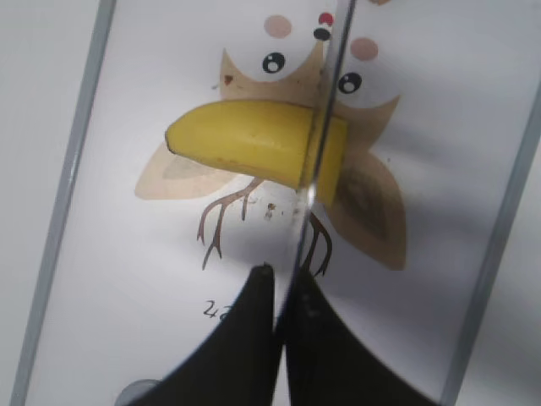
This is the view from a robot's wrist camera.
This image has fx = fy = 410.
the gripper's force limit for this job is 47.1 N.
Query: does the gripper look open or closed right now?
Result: it looks closed
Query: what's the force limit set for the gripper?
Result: the gripper's force limit is 47.1 N.
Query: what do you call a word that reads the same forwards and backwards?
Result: a word that reads the same both ways is called a palindrome.
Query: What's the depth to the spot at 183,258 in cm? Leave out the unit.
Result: 21.0
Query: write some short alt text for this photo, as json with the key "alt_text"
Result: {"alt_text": "robot gripper above a yellow banana-shaped object on a white surface with a cartoon animal print"}
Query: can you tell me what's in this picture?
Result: a dark gripper with a shiny metallic strip reaches over a yellow banana-like object lying on a white surface printed with a cartoon animal that looks like a deer or fox.
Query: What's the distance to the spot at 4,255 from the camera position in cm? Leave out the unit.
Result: 21.9
